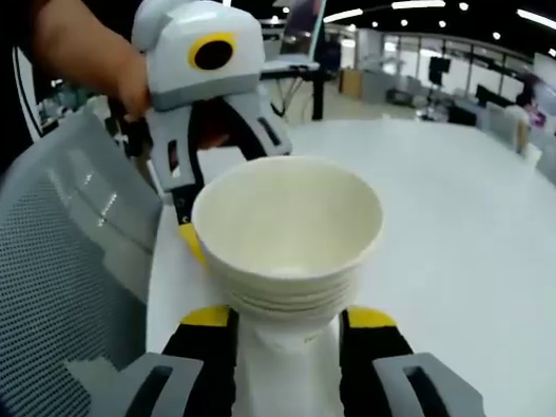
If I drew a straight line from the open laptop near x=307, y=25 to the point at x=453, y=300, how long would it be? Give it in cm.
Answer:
roughly 64.5 cm
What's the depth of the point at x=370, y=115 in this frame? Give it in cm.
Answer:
roughly 352.2 cm
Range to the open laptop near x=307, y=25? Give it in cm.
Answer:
roughly 44.1 cm
